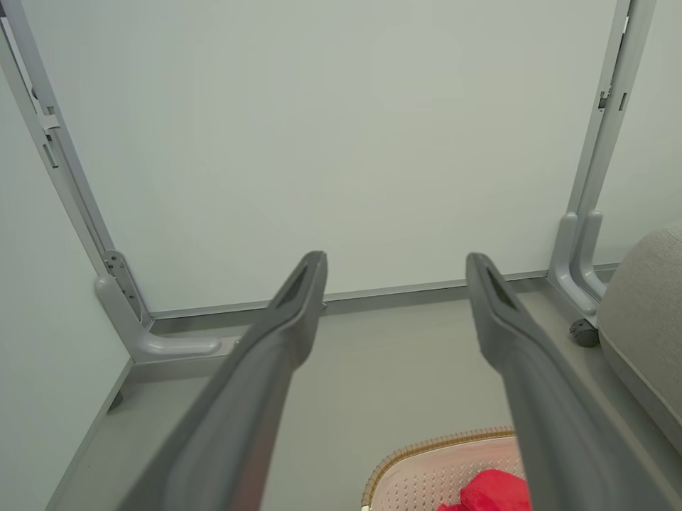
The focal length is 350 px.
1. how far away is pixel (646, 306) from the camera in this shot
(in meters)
Looks like 0.480 m.
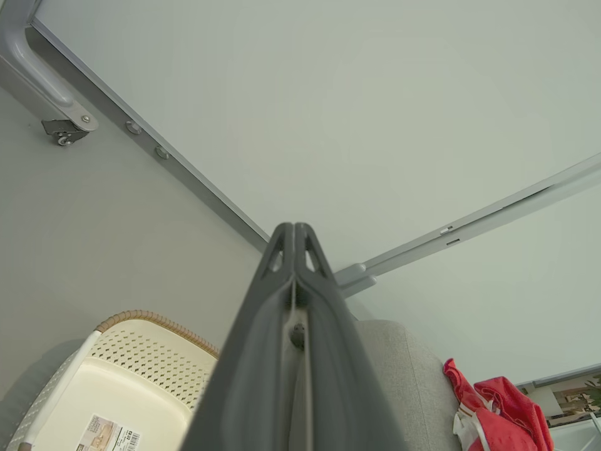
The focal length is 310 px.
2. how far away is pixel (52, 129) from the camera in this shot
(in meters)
Looks like 0.509 m.
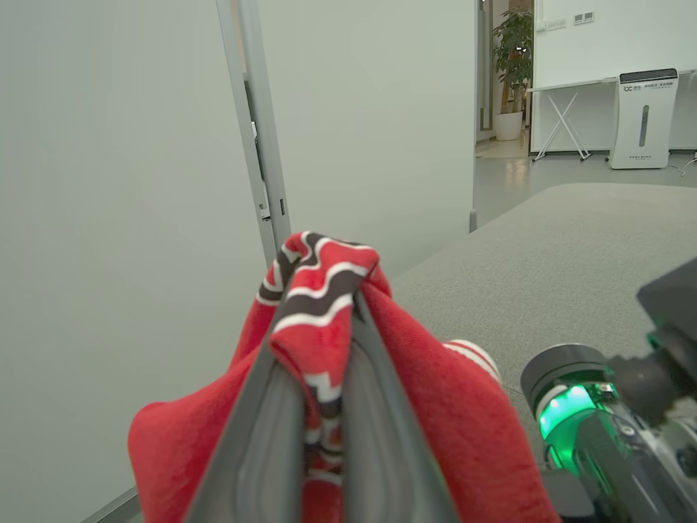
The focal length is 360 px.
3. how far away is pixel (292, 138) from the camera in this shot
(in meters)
Looks like 0.747 m.
